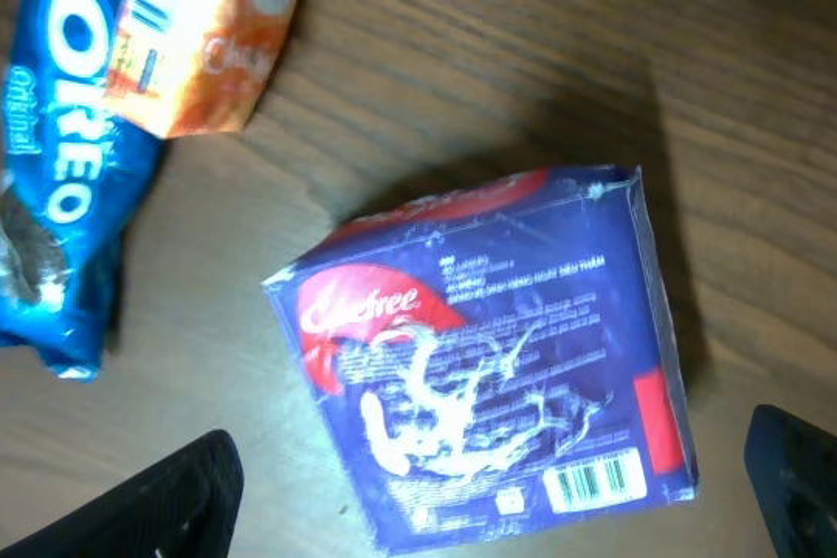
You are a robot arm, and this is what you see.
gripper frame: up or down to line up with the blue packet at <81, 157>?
up
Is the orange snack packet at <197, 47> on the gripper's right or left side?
left
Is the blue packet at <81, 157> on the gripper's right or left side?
left
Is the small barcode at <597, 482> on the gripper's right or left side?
right
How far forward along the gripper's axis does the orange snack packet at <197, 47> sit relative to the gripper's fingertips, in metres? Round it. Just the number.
0.09
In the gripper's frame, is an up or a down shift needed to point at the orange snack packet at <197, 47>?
up
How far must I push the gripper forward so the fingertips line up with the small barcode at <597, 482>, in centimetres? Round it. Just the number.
5
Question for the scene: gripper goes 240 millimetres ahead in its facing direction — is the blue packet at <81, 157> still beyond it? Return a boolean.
false
